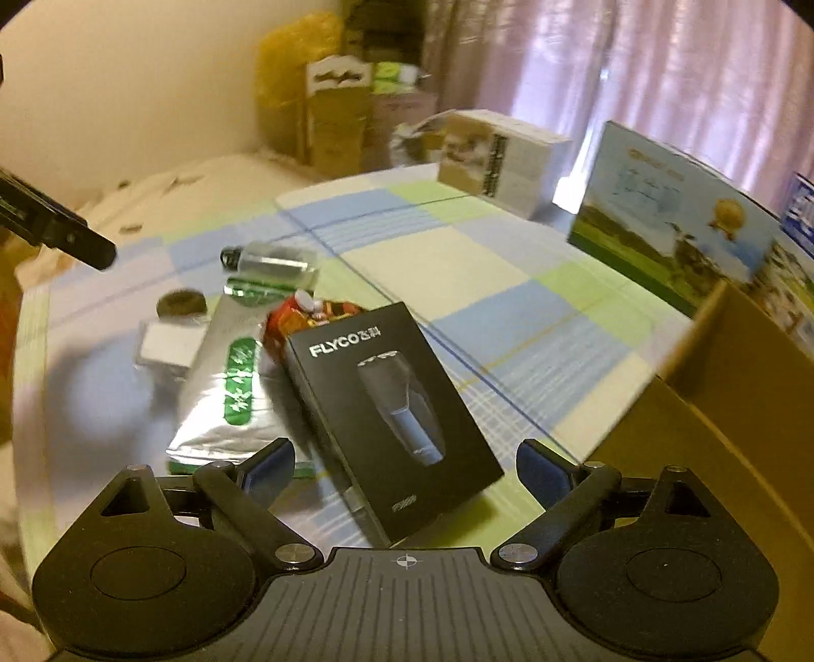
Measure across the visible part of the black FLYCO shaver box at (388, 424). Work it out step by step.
True span ≈ 11.9 cm
Endpoints: (331, 323), (440, 514)
Span in the image = √((440 − 331)² + (514 − 323)²) = 220 px
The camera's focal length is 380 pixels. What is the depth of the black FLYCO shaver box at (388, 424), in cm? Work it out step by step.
Distance from the camera = focal length × true span / span in the image = 380 × 11.9 / 220 = 20.6 cm
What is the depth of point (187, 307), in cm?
30.1
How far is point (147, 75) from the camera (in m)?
0.957
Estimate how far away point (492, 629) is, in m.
0.041
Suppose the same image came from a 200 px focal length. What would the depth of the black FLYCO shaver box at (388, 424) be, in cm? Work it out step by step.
Distance from the camera = focal length × true span / span in the image = 200 × 11.9 / 220 = 10.8 cm
